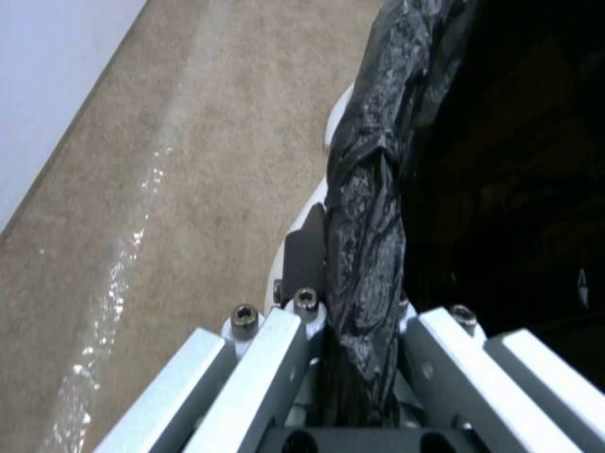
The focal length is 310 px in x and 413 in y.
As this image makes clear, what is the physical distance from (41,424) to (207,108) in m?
0.52

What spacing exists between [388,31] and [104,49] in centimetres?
74.5

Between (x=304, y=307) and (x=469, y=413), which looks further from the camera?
(x=304, y=307)

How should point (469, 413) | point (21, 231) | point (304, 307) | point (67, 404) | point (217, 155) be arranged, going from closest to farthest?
point (469, 413) < point (304, 307) < point (67, 404) < point (21, 231) < point (217, 155)

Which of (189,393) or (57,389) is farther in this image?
(57,389)

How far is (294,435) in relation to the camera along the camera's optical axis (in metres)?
0.06

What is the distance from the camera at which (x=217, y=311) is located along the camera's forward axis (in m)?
0.48

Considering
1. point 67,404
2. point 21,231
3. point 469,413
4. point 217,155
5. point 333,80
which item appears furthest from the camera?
point 333,80

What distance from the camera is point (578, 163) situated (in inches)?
6.80

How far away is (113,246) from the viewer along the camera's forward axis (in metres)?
0.49

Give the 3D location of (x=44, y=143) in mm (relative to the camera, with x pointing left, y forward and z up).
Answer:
(423, 501, 101)

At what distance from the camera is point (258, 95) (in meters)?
0.77

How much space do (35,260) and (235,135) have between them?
0.39 metres

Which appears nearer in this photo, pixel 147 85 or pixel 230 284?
pixel 230 284

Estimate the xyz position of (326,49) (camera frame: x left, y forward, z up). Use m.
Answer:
(-0.078, 0.976, 0.419)

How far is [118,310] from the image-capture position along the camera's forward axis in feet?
1.46

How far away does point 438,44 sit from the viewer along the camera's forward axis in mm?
115

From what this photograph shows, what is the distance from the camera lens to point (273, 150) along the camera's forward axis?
690 millimetres

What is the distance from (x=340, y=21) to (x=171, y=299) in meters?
0.95

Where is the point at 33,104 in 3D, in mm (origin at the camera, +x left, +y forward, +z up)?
(413, 471, 140)

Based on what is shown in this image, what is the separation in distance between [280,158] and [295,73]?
0.921 ft

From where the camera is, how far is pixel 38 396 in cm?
37.5

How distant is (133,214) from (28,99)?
189 mm
